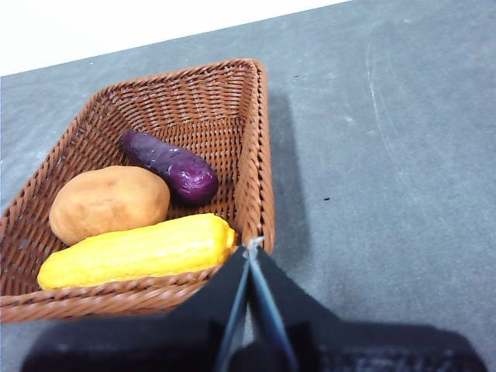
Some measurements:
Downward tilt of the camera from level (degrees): 41
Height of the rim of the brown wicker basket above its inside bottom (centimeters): 5
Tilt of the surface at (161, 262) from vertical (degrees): 52
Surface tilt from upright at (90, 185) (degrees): 83
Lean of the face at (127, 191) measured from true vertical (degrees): 64
